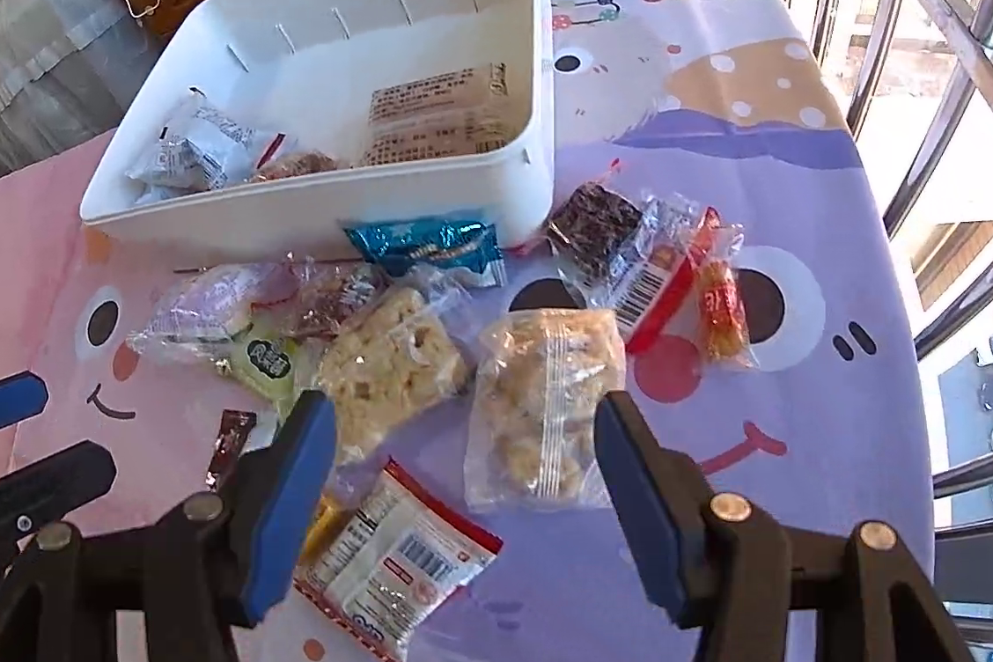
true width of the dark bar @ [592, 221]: 4 centimeters
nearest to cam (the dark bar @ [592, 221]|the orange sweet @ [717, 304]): the orange sweet
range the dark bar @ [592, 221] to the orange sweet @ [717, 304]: 8 centimeters
